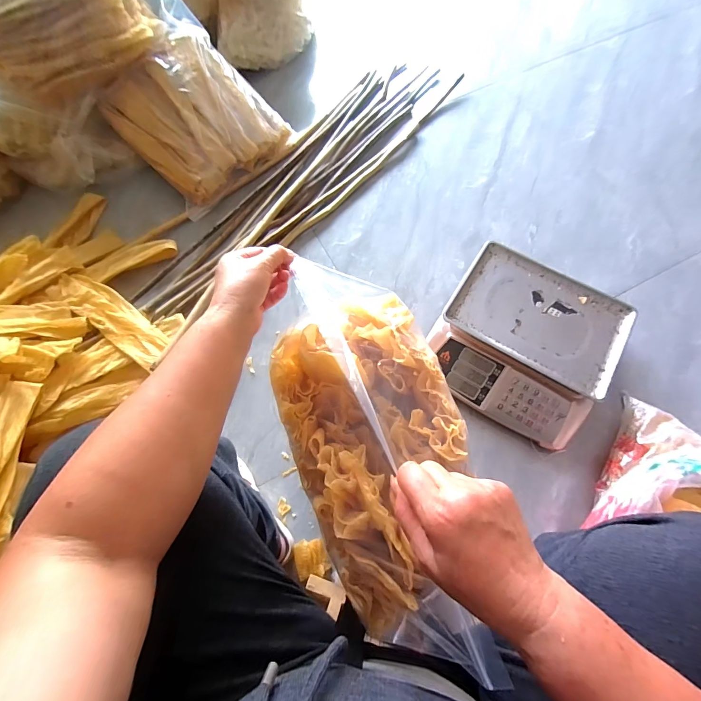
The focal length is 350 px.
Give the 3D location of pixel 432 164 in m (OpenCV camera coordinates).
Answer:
(0.239, -0.544, 1.039)

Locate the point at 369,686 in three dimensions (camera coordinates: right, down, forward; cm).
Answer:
(1.2, 20.3, 21.4)

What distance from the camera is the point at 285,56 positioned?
119.8cm

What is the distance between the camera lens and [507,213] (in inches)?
38.47

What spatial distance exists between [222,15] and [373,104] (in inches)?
21.08

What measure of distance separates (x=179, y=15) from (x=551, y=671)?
1380 mm

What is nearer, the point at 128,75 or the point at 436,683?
the point at 436,683

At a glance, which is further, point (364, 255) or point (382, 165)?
point (382, 165)

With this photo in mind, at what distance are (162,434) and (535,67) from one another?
157.8 cm

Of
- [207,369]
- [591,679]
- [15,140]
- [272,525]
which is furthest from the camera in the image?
[15,140]

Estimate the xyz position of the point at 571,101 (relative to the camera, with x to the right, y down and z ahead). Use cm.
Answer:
(70.0, -78.7, 113.0)

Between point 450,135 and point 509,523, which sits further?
point 450,135

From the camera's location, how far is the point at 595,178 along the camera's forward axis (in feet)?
3.350

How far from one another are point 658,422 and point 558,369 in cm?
22.1

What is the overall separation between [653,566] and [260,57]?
1.555m

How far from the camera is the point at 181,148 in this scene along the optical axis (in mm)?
933

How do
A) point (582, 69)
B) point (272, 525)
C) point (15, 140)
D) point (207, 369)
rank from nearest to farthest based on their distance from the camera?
point (207, 369) → point (272, 525) → point (15, 140) → point (582, 69)

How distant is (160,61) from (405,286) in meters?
0.852

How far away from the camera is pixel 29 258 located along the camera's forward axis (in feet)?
2.705

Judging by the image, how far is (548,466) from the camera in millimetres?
723

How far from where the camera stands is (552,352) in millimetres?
720

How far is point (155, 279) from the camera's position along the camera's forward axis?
0.880m

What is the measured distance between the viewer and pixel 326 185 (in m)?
1.006
